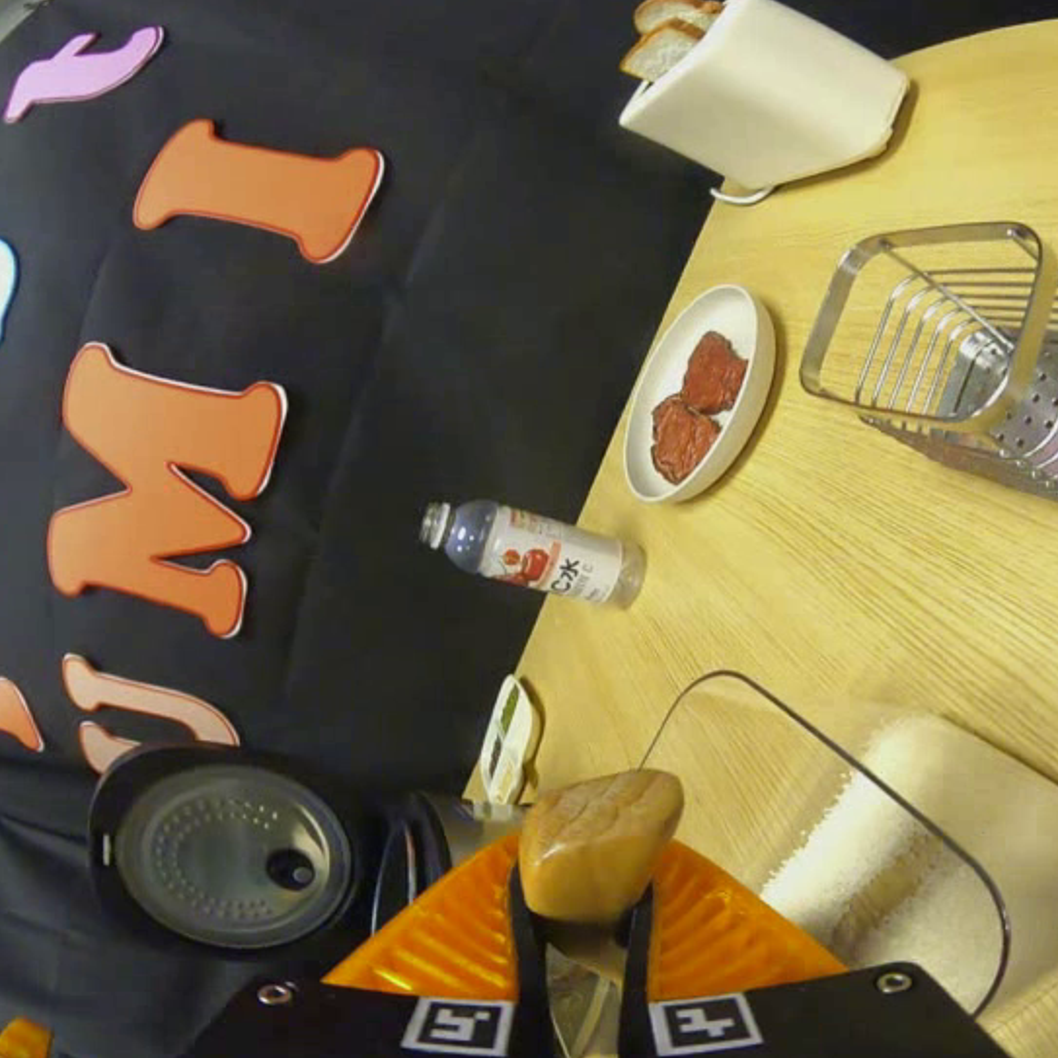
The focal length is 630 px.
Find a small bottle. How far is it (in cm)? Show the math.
Pixel: (529, 550)
Opposite edges: (421, 520), (642, 583)
Size in pixels = sqrt((642 - 421)**2 + (583 - 520)**2) = 230 px
Real size ~ 18.4 cm
Depth = focal length * real size / size in pixels = 630 * 18.4 / 230 = 50.4 cm
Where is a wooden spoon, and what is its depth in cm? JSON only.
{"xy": [599, 842], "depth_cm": 9.2}
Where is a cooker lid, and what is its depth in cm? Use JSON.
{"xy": [230, 852], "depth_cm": 36.8}
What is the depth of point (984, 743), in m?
0.174
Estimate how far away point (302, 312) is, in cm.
57.7
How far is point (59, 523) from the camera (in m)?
0.589
